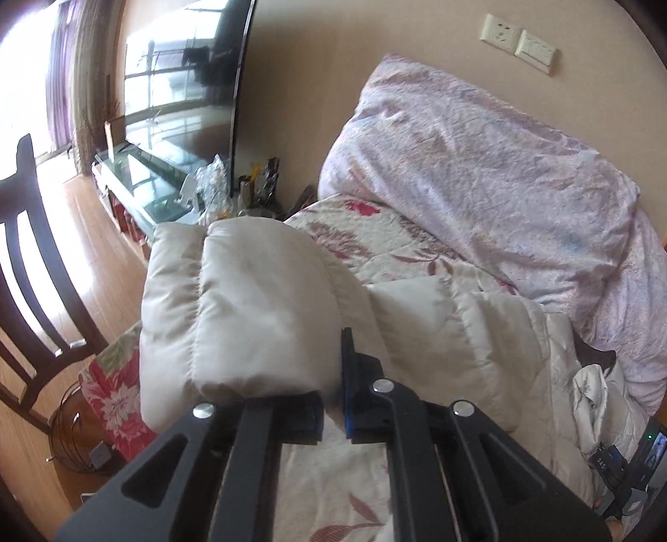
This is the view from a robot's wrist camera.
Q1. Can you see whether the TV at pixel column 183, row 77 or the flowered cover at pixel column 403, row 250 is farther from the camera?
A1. The TV

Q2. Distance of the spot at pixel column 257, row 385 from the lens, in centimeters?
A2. 7.2 cm

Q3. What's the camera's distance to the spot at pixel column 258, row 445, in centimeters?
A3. 5.1 cm

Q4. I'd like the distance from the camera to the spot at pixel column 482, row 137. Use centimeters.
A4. 35.8 cm

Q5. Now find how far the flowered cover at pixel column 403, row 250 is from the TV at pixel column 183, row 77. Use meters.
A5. 0.993 m

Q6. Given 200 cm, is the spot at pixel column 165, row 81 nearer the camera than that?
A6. Yep

